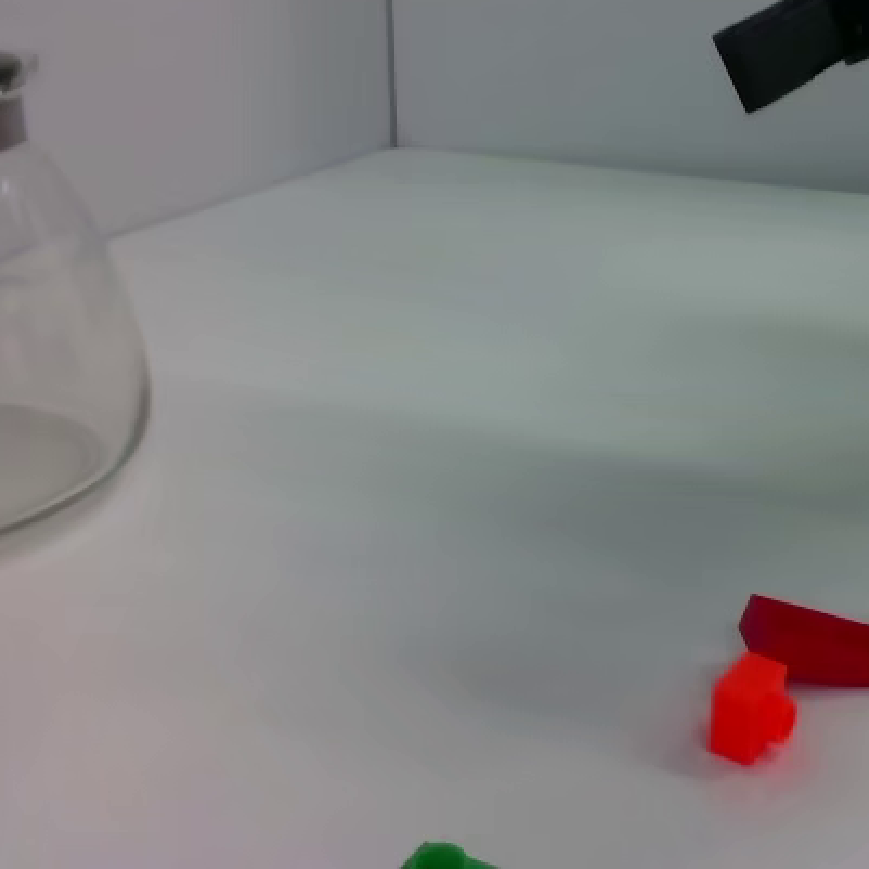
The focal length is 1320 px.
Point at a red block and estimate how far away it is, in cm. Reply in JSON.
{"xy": [753, 707], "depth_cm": 25.9}
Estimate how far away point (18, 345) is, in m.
0.335
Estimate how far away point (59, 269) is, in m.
0.344
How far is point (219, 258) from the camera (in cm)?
59.6
